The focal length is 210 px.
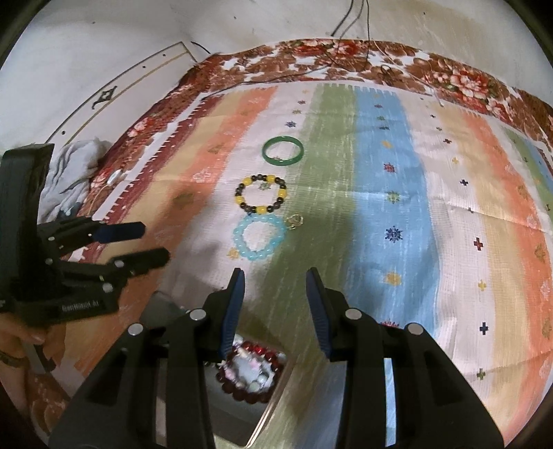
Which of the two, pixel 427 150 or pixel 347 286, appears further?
pixel 427 150

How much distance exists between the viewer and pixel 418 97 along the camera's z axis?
416 millimetres

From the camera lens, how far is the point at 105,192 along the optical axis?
0.41m

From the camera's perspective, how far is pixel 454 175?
25.8 cm

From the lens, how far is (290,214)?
28.1 centimetres

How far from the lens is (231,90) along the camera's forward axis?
600 millimetres

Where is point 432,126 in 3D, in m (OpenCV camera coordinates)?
(0.344, -0.215, 0.338)

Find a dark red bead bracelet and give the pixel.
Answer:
(242, 394)

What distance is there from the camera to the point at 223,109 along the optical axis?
1.709 ft

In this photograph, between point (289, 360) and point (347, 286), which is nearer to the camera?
point (289, 360)

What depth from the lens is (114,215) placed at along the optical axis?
1.181ft

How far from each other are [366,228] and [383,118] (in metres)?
0.28

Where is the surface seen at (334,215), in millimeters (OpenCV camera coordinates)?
(74, -10, 268)

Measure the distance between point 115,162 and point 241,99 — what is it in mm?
438

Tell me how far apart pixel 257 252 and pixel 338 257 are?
0.320ft

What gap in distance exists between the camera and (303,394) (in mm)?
154

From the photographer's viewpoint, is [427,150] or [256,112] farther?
[256,112]

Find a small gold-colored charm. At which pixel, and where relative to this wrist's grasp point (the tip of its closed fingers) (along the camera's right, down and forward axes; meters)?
(294, 220), offset (0.023, -0.040, 0.145)

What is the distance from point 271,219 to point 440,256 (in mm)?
227
